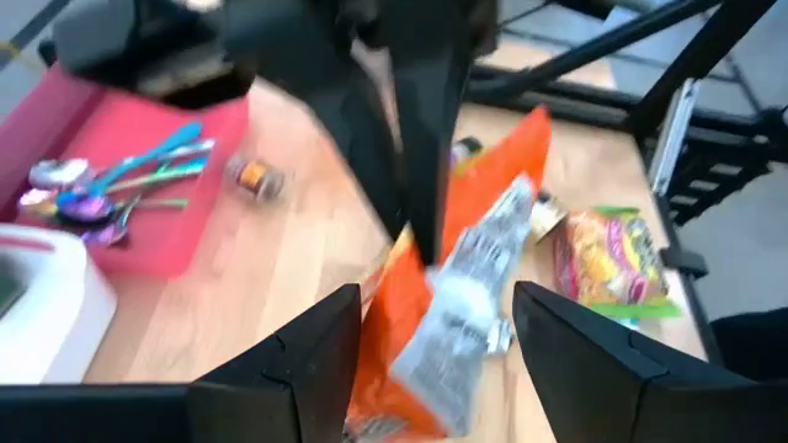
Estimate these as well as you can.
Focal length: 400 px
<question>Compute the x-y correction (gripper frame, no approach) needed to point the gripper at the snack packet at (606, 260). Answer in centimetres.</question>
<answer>21.0 cm right and 12.3 cm down</answer>
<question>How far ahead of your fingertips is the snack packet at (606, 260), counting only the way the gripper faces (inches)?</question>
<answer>11.3 in</answer>
